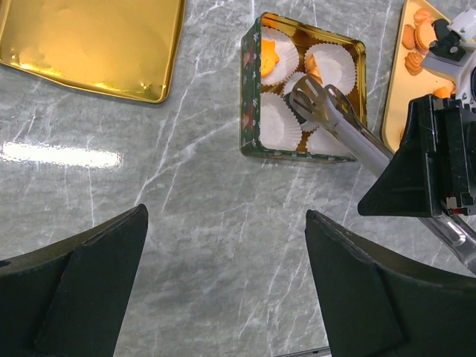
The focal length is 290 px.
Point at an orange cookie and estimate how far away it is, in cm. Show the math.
Position in the image: (409, 31)
Opposite edges: (408, 24), (408, 49)
Size in the image = 49 − 24 = 25 px
True size ≈ 4.5 cm
Distance = focal length × true size ÷ size in the image = 290 × 4.5 ÷ 25 = 52.2 cm
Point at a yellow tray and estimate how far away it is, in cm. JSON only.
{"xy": [109, 47], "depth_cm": 32.3}
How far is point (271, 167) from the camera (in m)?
0.397
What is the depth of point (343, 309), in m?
0.096
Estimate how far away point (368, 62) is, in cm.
48.4
